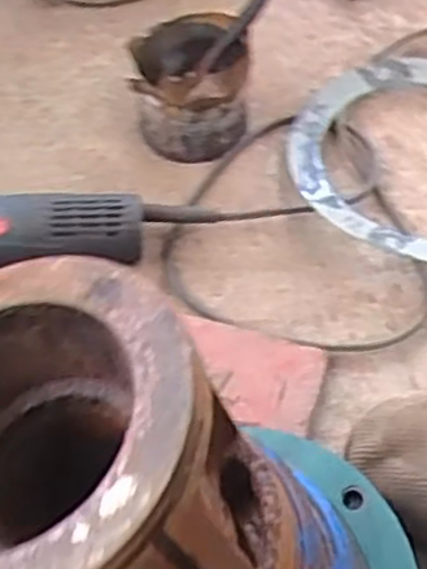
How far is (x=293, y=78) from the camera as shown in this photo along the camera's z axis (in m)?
0.841

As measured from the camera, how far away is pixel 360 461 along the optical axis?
0.571m

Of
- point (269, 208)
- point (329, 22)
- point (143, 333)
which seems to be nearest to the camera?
point (143, 333)

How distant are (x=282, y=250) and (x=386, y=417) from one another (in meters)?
0.193

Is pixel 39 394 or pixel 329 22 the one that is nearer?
pixel 39 394

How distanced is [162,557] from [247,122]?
54.4cm

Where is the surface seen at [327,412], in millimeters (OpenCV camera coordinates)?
(85, 95, 633)

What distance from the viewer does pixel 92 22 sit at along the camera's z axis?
888 mm

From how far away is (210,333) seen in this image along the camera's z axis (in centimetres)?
65.9

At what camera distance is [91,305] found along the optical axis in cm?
33.8

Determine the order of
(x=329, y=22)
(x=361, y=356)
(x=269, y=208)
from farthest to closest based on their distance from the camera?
(x=329, y=22) > (x=269, y=208) > (x=361, y=356)

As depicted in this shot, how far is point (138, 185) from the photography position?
30.11 inches

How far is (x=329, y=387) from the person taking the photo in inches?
25.28

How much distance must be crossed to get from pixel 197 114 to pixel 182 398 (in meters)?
0.472

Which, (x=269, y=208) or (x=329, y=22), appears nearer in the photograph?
(x=269, y=208)

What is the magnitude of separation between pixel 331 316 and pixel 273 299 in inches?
1.90

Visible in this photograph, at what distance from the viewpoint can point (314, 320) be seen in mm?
681

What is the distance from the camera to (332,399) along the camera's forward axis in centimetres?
63.7

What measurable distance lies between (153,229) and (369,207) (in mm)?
181

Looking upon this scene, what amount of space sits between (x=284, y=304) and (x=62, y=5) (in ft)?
1.398

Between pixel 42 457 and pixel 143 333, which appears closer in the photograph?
pixel 143 333

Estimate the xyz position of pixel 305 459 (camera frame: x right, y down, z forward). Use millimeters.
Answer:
(58, 110, 535)

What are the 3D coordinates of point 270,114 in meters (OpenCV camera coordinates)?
(0.052, -0.155, 0.807)
